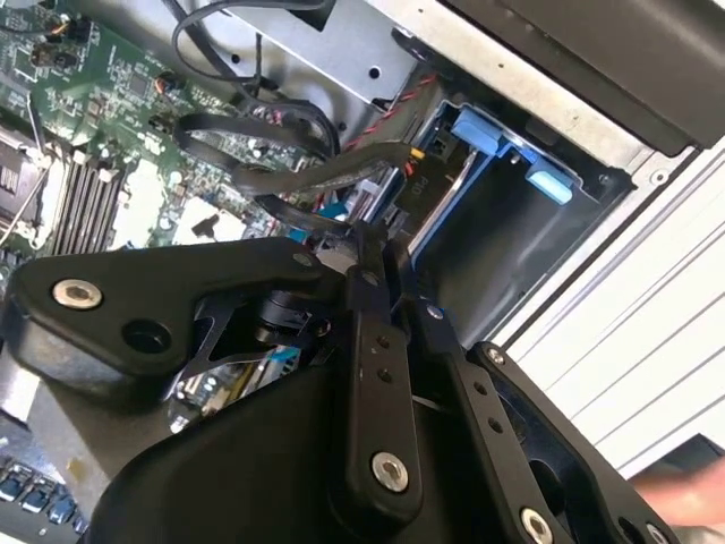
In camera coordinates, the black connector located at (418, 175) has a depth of 16 centimetres.
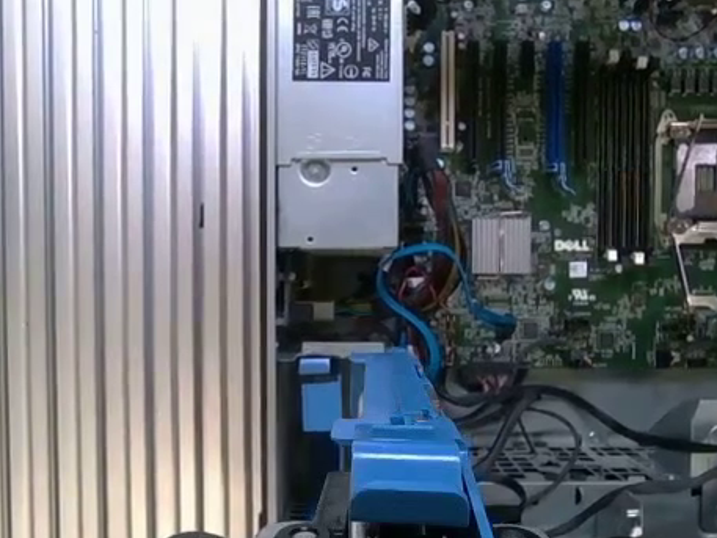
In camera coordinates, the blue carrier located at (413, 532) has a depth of 10 centimetres.
